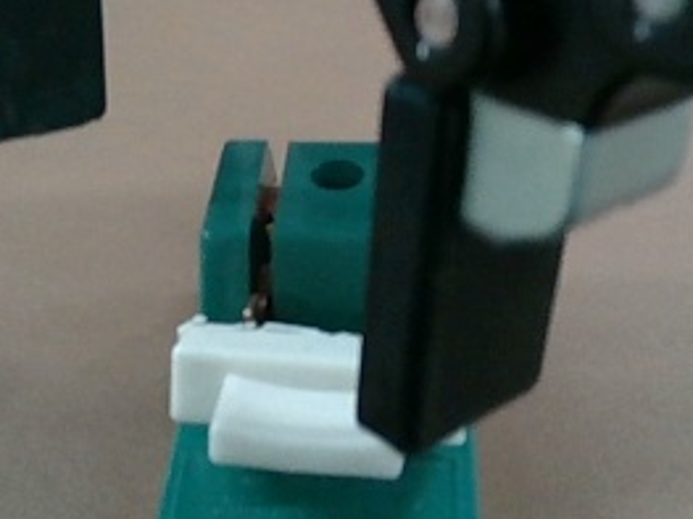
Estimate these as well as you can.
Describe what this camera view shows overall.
A green object with a narrow slot and a round hole in its top stands on a plain brownish surface, with white parts across its front. Black gripper fingers reach into the view from above, and the one on the right covers part of the object.
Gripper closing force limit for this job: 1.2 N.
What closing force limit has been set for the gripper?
The gripper's closing force limit is 1.2 N.
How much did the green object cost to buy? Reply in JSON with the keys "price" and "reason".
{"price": null, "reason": "The cost can't be told from the photo."}
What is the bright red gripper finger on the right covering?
The finger is black, not red; it covers part of the green object.
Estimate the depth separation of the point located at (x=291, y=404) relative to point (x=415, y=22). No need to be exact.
Estimated 3 centimeters.
